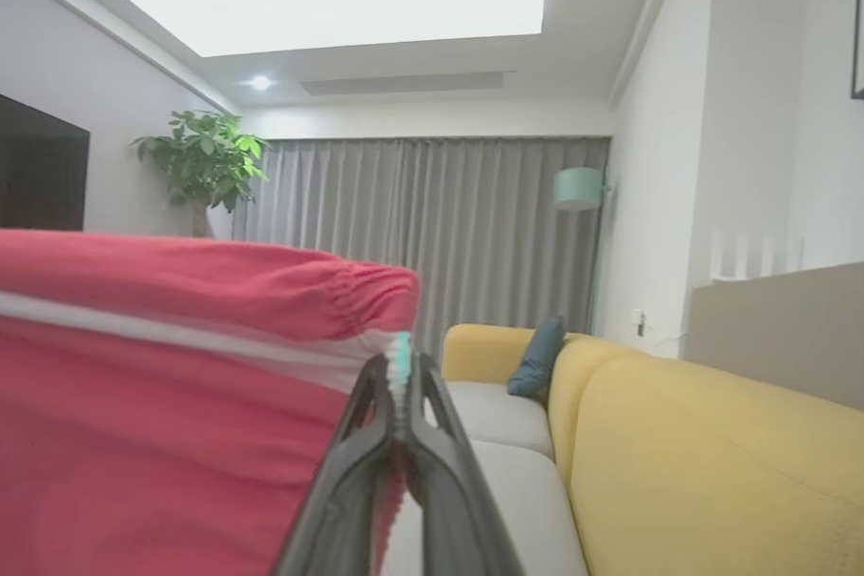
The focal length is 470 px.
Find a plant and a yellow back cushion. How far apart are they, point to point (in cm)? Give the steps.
Plant: pixel (206, 156), depth ≈ 311.2 cm
Yellow back cushion: pixel (787, 516), depth ≈ 35.1 cm
Difference in the image plane ≈ 203.1 cm
Depth difference = 311.2 − 35.1 = 276.1 cm
Straight-line distance = √(difference in the image plane² + depth difference²) = √(203.1² + 276.1²) = 342.8 cm
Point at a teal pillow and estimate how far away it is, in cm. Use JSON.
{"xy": [532, 376], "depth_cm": 223.7}
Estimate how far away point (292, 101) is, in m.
3.884
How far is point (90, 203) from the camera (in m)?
2.754
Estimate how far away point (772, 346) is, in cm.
96.3
